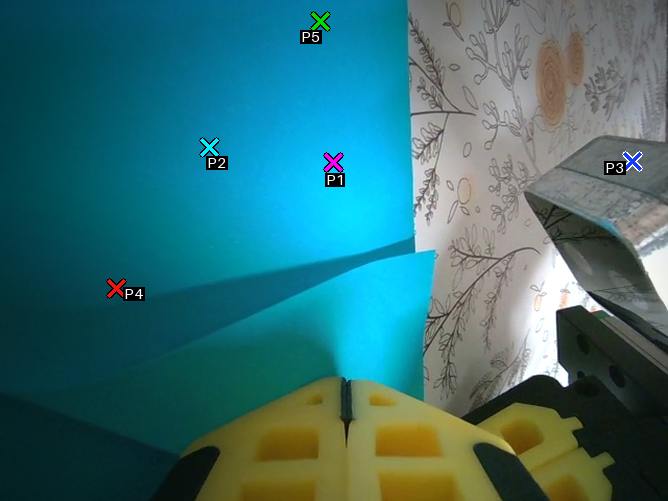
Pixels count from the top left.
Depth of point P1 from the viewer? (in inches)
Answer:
~3.5 inches.
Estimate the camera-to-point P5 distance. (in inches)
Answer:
~3.4 inches.
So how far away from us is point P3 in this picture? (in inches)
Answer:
~3.2 inches.
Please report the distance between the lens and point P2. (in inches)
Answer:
~2.7 inches.
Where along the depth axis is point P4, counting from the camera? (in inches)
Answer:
~2.4 inches.
